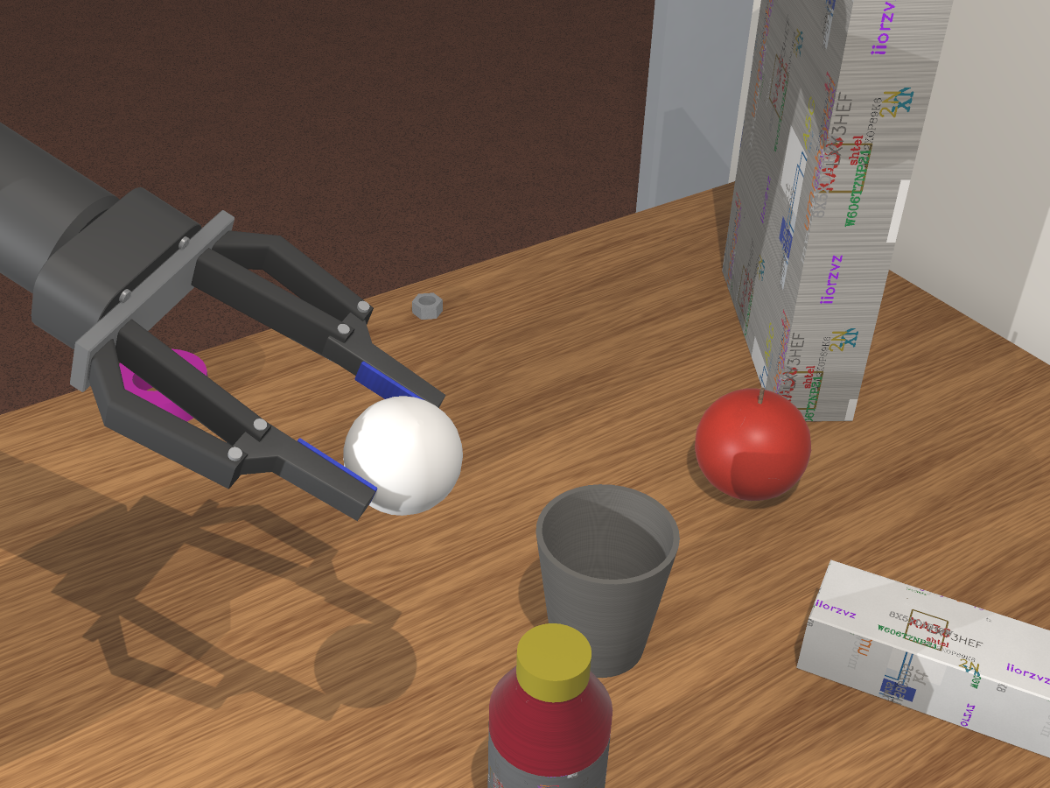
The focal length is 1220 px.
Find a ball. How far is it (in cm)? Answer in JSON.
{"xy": [404, 453], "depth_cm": 41.9}
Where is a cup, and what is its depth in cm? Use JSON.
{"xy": [606, 550], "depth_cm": 64.2}
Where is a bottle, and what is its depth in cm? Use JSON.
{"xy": [549, 715], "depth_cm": 48.8}
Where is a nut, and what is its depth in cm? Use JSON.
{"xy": [427, 306], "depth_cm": 88.0}
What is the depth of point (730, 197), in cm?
104.6
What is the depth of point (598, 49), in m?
3.427
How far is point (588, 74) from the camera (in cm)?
328.1
